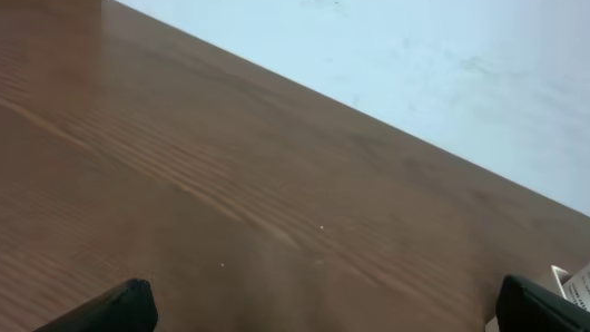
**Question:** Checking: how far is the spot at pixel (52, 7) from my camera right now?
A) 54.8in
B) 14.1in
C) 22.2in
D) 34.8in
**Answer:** C

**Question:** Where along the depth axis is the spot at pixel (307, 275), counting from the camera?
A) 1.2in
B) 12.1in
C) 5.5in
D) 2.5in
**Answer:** B

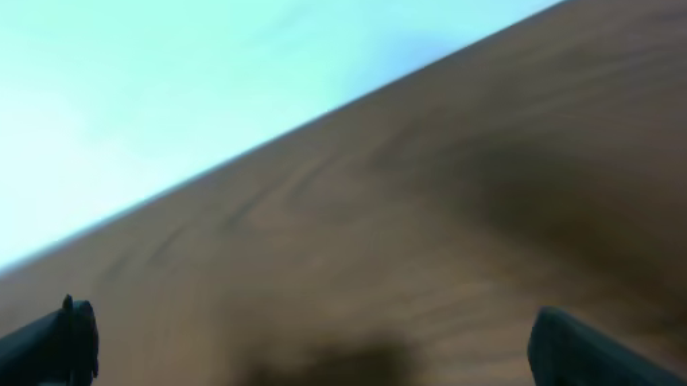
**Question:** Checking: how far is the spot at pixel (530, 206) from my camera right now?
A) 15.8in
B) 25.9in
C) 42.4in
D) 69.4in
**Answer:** A

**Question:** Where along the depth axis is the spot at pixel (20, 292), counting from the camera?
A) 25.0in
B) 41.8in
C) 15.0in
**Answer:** A

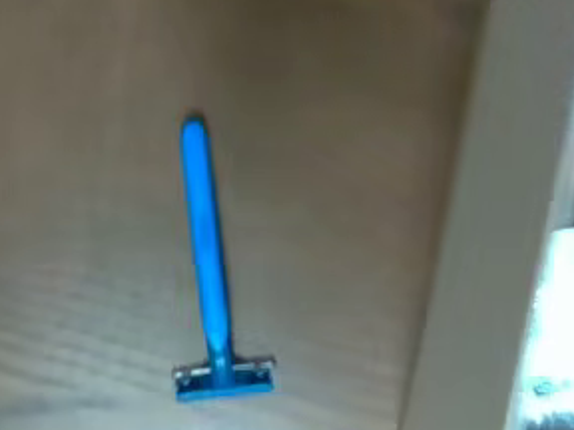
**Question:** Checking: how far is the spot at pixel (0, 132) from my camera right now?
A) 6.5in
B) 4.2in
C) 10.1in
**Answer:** C

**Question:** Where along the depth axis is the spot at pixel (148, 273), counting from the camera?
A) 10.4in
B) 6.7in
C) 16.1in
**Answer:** A

